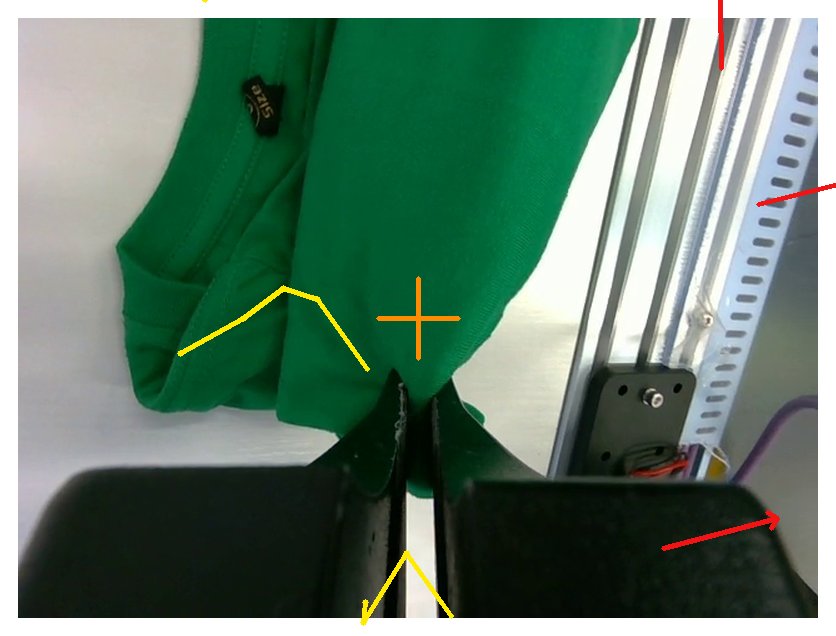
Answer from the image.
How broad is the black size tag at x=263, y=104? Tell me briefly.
Something like 1.1 cm.
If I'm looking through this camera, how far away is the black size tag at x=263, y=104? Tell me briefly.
Looks like 16.9 cm.
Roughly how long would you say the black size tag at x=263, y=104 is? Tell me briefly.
I'd say 1.7 cm.
